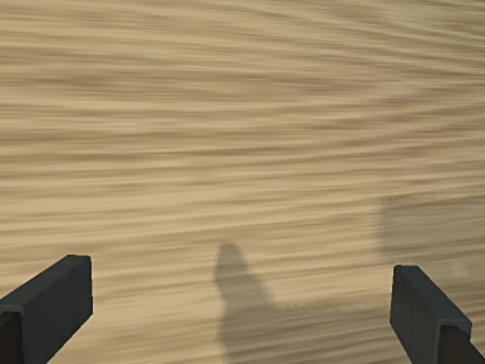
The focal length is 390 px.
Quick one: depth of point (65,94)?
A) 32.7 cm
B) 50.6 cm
A
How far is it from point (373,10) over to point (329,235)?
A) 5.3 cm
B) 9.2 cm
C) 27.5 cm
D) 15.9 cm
C
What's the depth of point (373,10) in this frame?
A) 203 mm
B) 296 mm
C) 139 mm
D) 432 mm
D
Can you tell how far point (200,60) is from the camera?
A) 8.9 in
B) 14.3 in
B
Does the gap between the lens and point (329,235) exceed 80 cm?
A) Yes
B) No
B
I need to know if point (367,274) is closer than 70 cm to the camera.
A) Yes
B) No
A
